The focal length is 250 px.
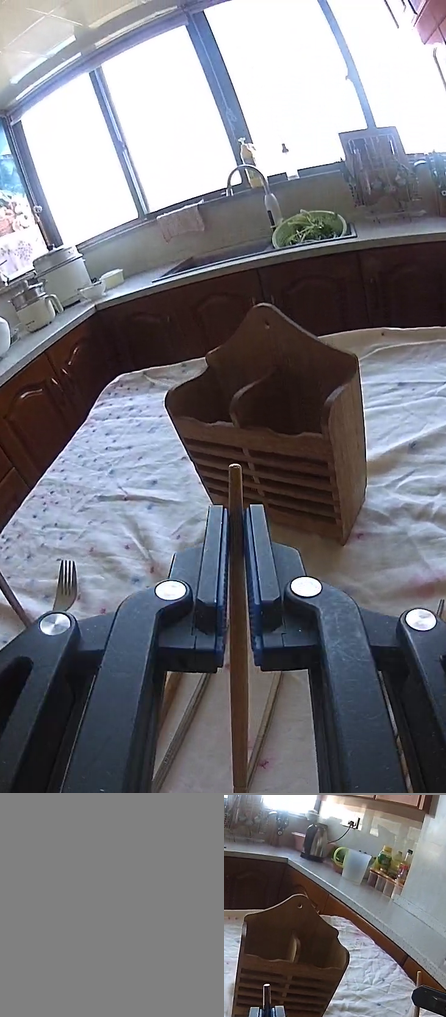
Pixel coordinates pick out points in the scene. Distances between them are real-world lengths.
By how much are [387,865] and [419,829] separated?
0.294 m

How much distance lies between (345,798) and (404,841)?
551 millimetres

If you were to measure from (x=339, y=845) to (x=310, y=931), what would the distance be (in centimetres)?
160.9

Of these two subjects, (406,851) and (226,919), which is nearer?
(226,919)

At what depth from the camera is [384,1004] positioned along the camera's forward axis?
1.564 feet

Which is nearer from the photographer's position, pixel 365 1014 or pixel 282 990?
pixel 282 990

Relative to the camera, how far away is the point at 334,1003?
0.426 meters

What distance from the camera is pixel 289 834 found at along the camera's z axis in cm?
175.3

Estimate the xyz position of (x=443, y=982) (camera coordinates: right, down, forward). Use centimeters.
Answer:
(30.3, 18.2, 59.7)

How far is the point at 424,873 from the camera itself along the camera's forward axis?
3.444 feet

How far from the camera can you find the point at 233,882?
1250 mm

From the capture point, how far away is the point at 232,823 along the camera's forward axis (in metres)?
1.453

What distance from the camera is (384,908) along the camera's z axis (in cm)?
99.0

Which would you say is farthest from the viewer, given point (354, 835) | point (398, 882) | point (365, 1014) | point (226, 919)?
point (354, 835)

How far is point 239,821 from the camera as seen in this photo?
4.839 ft

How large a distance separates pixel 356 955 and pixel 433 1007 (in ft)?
1.467

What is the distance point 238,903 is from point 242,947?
3.708ft

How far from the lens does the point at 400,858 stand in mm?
1405

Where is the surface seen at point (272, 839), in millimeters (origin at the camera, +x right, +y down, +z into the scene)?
(-414, -480, 1668)

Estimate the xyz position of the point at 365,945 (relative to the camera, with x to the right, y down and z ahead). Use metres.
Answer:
(0.089, 0.111, 0.702)

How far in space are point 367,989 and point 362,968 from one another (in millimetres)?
82

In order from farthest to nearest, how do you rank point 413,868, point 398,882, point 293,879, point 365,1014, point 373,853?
point 373,853
point 293,879
point 398,882
point 413,868
point 365,1014

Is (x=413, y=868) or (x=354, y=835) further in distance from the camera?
(x=354, y=835)
